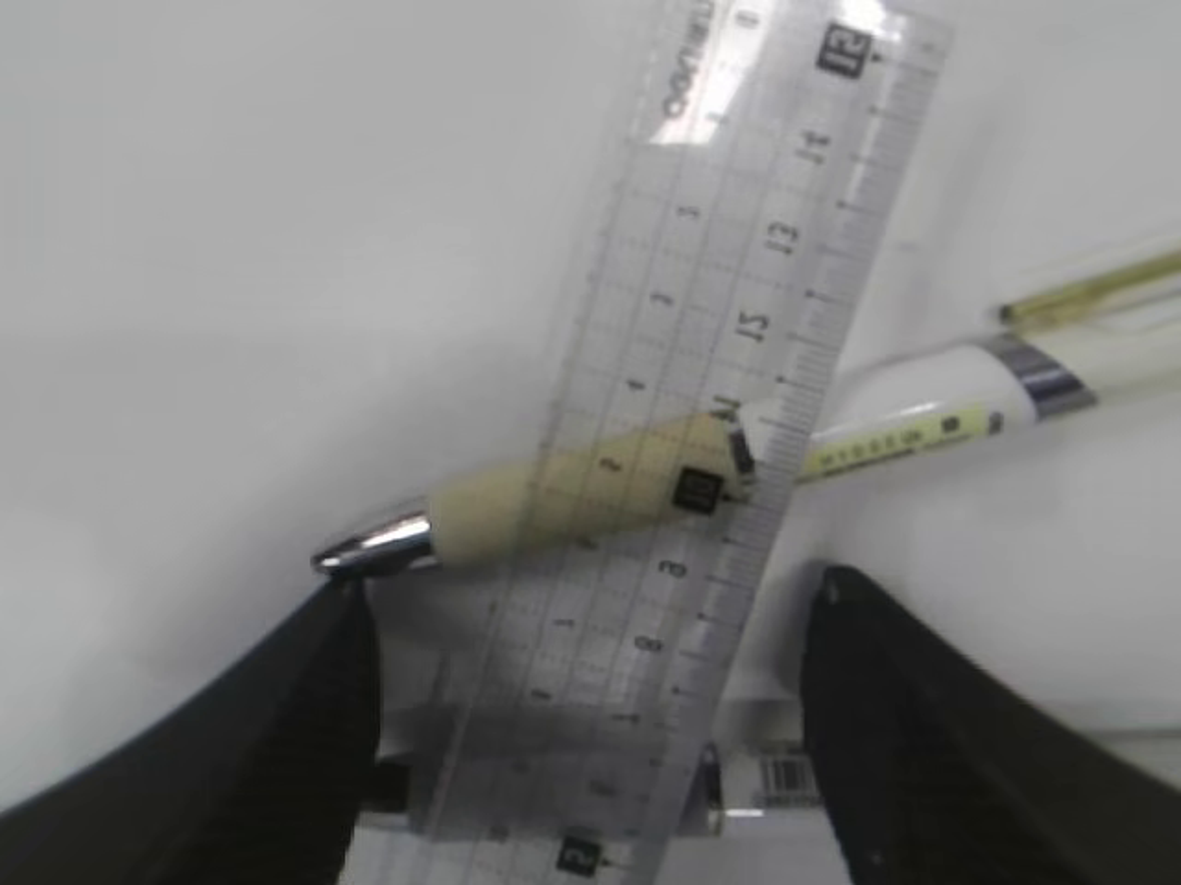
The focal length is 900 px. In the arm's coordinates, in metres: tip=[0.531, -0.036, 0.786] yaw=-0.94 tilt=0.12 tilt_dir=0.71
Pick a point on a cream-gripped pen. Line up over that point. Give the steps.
Cream-gripped pen: pixel (554, 504)
Going straight down, the gripper lands at: (585, 597)
Gap right in the image ~ -0.003 m
Gap up in the image ~ 0.018 m
Image right, in the arm's axes = (cos(yaw), sin(yaw)) = (cos(-0.94), sin(-0.94)) = (0.590, -0.808)
Image up, in the arm's axes = (-sin(yaw), cos(yaw)) = (0.808, 0.590)
Move = gap right * image right + gap up * image up = -0.003 * (0.590, -0.808) + 0.018 * (0.808, 0.590) = (0.013, 0.013) m
Target = tip + move = (0.531, -0.036) + (0.013, 0.013) = (0.544, -0.023) m
Length of the move = sqrt(0.013**2 + 0.013**2) = 0.018 m
Lined up before moving (within 0.02 m)? 0.018 < 0.02, so yes
